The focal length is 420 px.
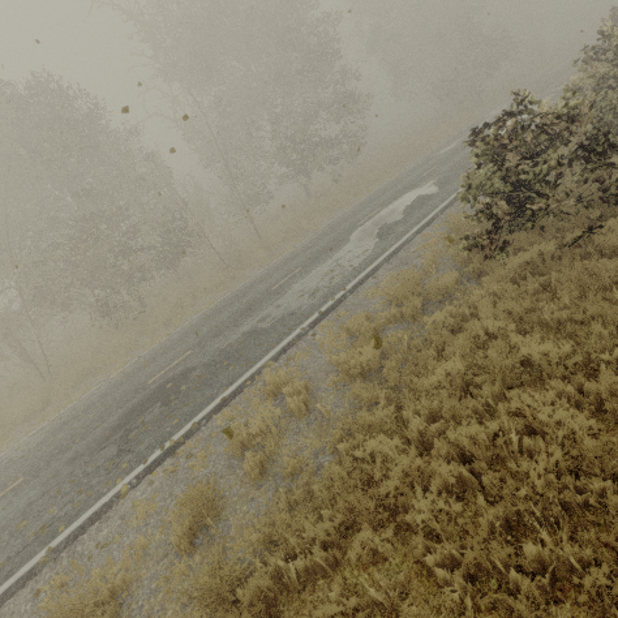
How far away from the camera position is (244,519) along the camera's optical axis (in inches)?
244

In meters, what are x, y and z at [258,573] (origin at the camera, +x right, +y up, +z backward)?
(-0.60, -3.00, -5.10)

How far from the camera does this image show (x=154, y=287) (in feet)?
88.2

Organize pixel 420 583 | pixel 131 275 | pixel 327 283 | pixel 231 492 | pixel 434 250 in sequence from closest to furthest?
pixel 420 583 → pixel 231 492 → pixel 434 250 → pixel 327 283 → pixel 131 275

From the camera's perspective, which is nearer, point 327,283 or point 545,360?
point 545,360

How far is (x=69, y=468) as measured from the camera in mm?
9509

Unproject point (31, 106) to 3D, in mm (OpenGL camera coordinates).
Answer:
(-12134, 8877, -16900)

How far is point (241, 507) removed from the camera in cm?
640

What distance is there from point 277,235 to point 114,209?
27.3 ft

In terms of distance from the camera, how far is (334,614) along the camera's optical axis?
14.6 feet

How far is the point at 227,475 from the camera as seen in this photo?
7205 mm

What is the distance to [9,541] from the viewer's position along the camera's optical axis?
26.5ft

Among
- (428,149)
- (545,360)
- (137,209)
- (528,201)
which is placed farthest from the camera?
(428,149)

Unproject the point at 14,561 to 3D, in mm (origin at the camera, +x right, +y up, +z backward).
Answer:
(-5144, -4350, -7513)

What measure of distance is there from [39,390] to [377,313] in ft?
49.4

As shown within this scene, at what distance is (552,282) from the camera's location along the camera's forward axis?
25.3ft

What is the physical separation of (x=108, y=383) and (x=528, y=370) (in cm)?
1252

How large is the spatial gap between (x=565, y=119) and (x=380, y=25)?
108ft

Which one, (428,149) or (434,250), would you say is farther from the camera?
(428,149)

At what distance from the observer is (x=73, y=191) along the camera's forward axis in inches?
833

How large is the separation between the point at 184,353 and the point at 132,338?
5788 mm

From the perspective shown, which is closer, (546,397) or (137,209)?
(546,397)
